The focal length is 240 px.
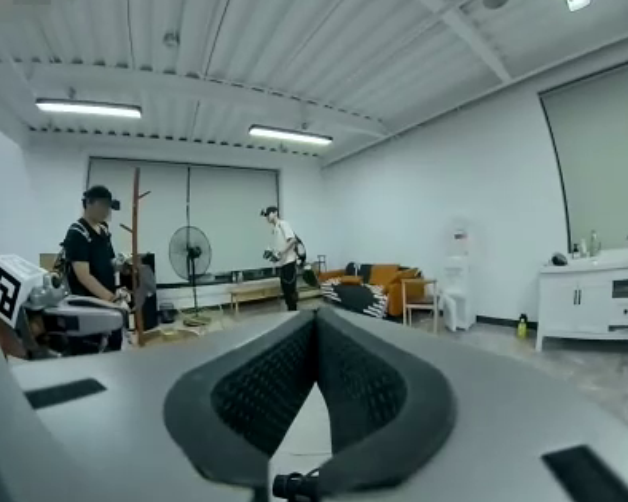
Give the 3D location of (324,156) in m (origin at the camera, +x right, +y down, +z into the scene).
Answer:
(0.225, -2.043, 4.958)

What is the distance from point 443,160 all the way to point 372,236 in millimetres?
1825

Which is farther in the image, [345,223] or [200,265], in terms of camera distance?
[345,223]

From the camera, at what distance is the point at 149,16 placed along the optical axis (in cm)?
106.3

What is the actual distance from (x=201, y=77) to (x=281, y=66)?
87.8cm

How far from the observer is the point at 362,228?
4.403m

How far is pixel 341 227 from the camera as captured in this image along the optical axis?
488.1 centimetres

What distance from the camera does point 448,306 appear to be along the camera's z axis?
2.680 metres

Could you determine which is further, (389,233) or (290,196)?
(290,196)

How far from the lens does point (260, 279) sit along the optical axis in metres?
4.764

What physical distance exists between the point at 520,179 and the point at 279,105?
2.963m

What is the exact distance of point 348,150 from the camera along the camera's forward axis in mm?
4276

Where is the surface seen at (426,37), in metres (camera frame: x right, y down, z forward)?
(1.026, -1.848, 1.472)

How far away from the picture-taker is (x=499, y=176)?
230.6 cm

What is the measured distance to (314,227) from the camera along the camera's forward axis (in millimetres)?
5073

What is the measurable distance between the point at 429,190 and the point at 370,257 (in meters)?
1.639

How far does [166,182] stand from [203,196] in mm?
724

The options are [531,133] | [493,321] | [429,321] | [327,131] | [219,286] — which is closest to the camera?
[531,133]

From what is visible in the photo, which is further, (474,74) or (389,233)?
(389,233)

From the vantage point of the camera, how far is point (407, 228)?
3580 mm

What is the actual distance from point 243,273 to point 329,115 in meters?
3.242

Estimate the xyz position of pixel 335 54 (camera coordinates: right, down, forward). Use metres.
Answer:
(0.200, -1.824, 1.772)

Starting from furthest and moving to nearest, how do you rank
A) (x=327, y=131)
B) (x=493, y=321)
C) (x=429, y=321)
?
(x=327, y=131), (x=429, y=321), (x=493, y=321)
